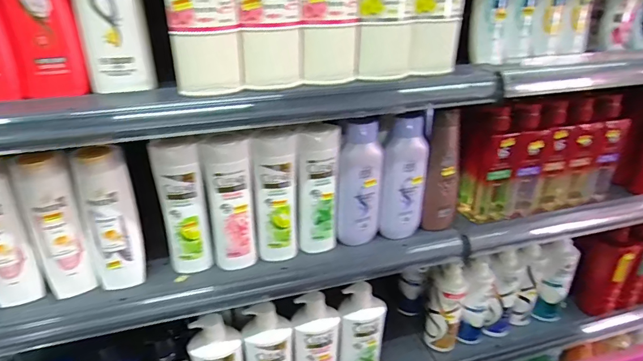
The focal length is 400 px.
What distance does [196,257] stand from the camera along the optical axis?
2.048 ft

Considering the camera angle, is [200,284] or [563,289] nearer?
[200,284]

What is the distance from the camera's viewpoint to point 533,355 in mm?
1057

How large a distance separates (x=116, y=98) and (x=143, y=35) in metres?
0.091

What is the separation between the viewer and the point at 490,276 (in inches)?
35.40

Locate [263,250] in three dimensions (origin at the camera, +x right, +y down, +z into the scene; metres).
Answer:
(-0.097, 0.116, 0.660)

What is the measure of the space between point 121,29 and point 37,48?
0.097m

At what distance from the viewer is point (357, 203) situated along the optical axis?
0.677 metres

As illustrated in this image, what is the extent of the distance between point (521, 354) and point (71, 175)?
3.523 ft

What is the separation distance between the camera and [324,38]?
0.518 m

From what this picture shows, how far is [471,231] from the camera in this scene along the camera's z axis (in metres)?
0.789

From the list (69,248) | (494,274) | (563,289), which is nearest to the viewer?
(69,248)

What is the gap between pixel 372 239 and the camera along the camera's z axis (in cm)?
70.9

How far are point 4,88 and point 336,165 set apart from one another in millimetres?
443

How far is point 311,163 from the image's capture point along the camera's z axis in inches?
24.00

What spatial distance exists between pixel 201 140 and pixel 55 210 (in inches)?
8.31

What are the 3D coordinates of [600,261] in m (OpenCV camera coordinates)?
(0.662, 0.193, 0.997)

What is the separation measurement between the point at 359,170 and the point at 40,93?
1.493ft

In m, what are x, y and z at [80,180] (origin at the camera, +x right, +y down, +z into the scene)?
(-0.325, 0.000, 0.527)

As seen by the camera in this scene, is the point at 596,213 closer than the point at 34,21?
No

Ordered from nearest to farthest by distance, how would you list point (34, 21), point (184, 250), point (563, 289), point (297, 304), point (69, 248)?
point (34, 21), point (69, 248), point (184, 250), point (297, 304), point (563, 289)

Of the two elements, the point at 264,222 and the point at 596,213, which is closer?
the point at 264,222

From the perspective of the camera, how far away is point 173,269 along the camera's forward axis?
634 mm
